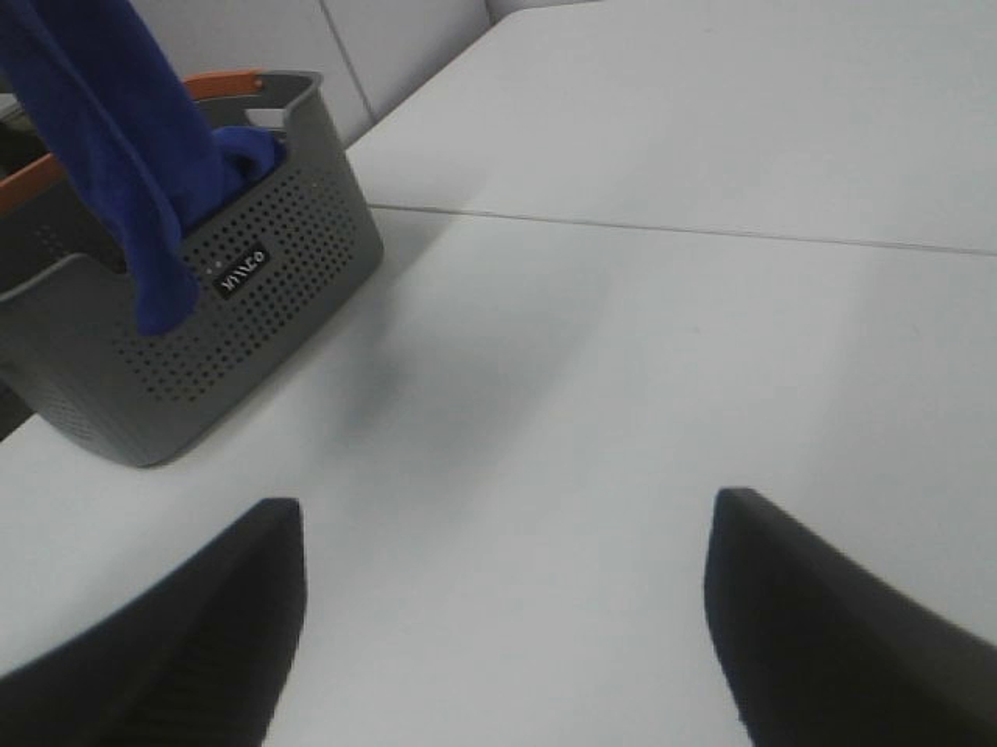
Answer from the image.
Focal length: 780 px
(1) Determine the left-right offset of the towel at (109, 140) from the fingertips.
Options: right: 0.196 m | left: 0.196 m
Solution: left: 0.196 m
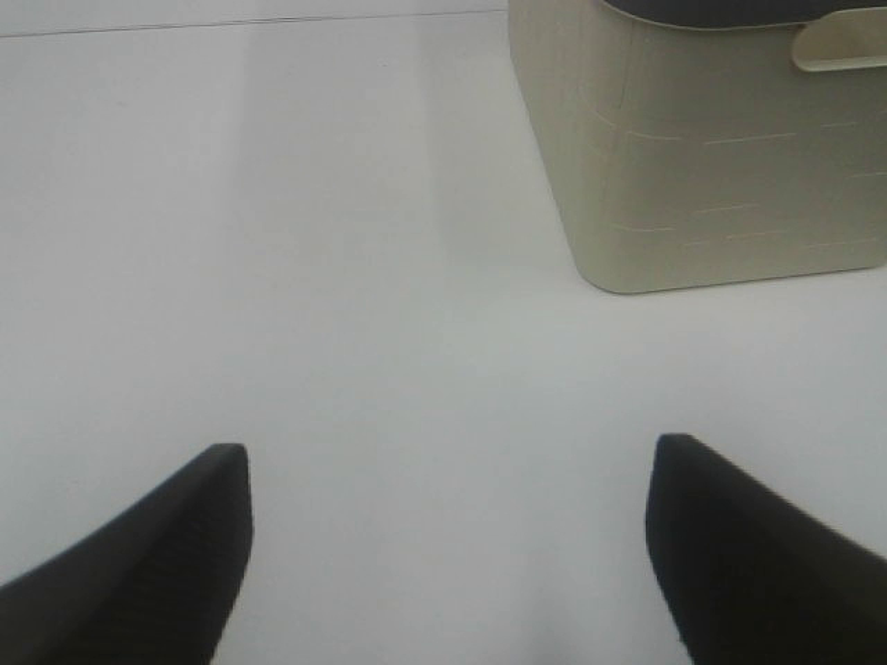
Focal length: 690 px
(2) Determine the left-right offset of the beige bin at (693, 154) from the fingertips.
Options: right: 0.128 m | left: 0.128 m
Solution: right: 0.128 m
